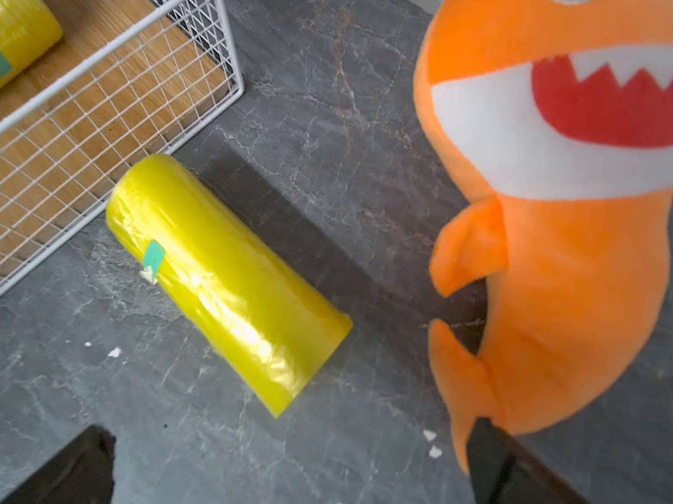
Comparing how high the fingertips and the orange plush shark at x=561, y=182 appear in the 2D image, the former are lower.
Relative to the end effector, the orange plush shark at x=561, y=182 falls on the right.
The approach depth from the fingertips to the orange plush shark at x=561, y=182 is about 8 cm.
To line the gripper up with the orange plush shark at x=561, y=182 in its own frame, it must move 4 cm up.
